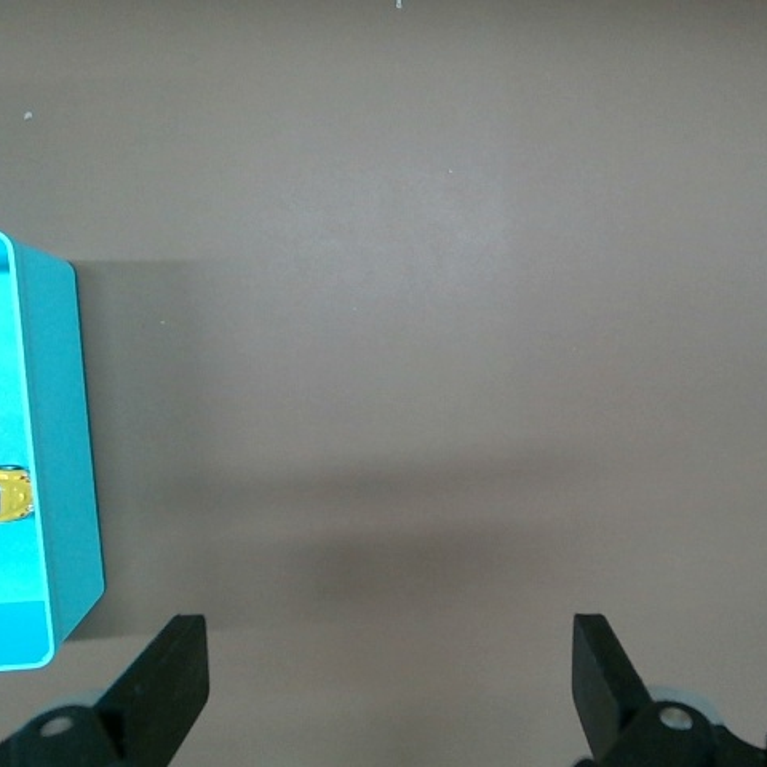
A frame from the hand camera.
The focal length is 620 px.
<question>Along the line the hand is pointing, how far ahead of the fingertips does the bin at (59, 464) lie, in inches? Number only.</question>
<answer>12.5</answer>
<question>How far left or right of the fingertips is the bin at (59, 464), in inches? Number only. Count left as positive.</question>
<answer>11.1</answer>
